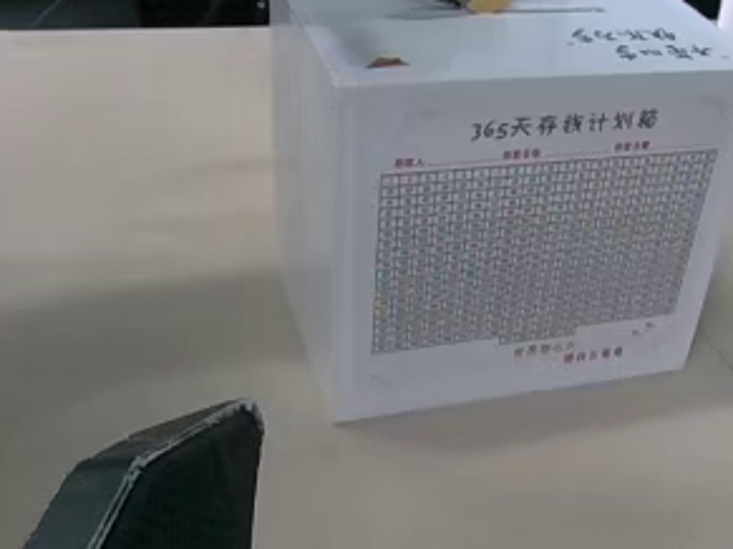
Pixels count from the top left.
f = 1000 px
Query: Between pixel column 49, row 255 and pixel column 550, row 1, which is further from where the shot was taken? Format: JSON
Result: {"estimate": "pixel column 49, row 255"}
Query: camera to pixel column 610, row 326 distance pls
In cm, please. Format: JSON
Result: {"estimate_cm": 40.7}
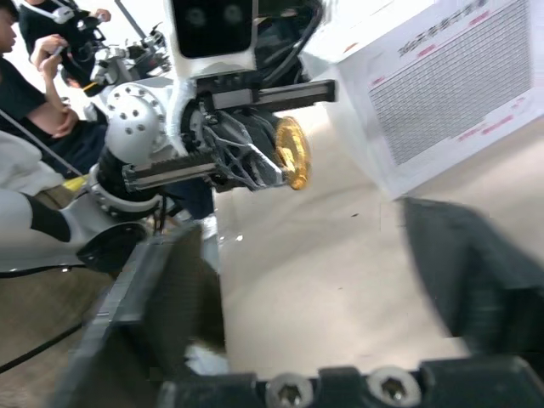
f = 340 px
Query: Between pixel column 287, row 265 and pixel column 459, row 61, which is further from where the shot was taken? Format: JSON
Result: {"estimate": "pixel column 287, row 265"}
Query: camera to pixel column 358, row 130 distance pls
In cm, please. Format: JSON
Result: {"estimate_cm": 28.7}
